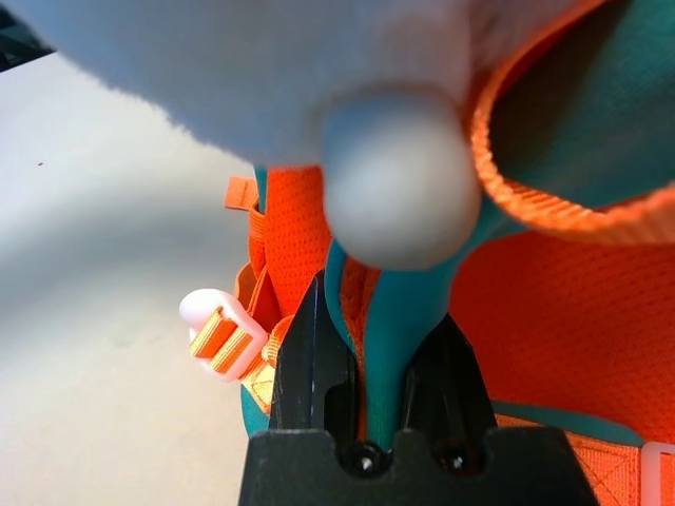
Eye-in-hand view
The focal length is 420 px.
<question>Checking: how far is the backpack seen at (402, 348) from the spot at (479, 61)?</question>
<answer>5.1 cm</answer>
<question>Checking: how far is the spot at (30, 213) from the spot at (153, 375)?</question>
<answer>21.5 cm</answer>
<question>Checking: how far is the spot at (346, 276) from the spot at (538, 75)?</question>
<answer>4.8 cm</answer>
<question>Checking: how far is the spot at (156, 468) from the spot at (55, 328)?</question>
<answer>12.3 cm</answer>
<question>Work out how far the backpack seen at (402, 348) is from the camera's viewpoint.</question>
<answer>8.0 cm</answer>
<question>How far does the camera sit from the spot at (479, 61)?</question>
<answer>5.5 cm</answer>
